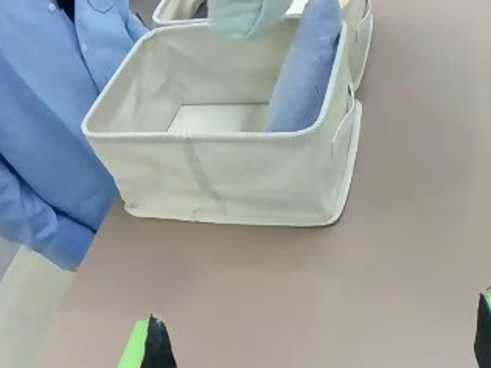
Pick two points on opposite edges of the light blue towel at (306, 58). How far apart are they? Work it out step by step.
True span ≈ 5.4 cm
Opposite edges: (288, 52), (332, 67)
Apparent span = sqrt((332 - 288)^2 + (67 - 52)^2) = 46 px
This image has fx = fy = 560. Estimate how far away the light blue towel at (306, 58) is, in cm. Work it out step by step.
Depth = focal length * true span / apparent span = 560 * 5.4 / 46 = 65.7 cm
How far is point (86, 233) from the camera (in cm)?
91.7
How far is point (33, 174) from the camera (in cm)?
82.0
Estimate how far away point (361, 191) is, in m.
0.650
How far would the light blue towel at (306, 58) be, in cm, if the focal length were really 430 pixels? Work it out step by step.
Depth = focal length * true span / apparent span = 430 * 5.4 / 46 = 50.5 cm
